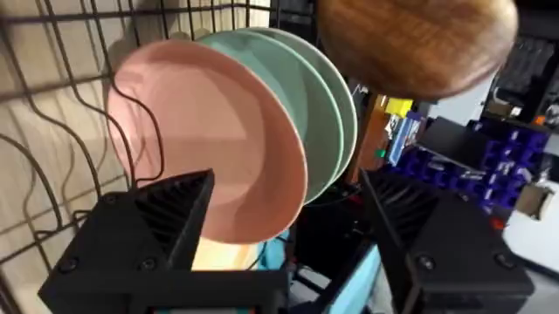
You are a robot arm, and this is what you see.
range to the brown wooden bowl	111 millimeters.
